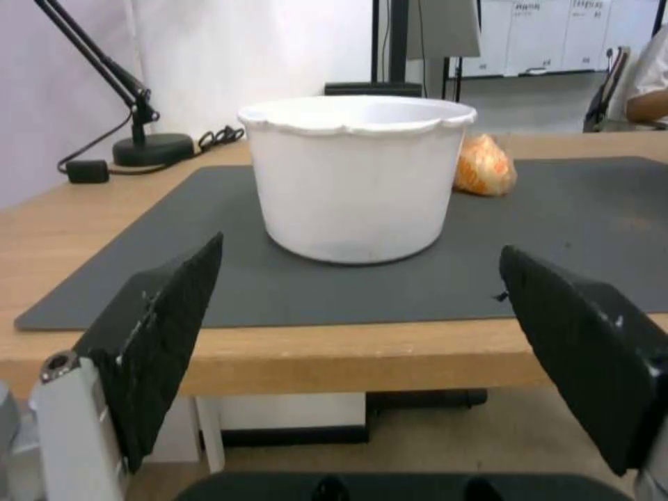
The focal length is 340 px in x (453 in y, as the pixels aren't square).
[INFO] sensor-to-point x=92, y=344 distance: 8 centimetres
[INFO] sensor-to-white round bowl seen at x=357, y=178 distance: 27 centimetres
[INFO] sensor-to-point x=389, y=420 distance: 128 centimetres
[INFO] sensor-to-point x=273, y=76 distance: 81 centimetres
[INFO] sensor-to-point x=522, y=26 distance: 263 centimetres
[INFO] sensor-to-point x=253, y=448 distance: 119 centimetres
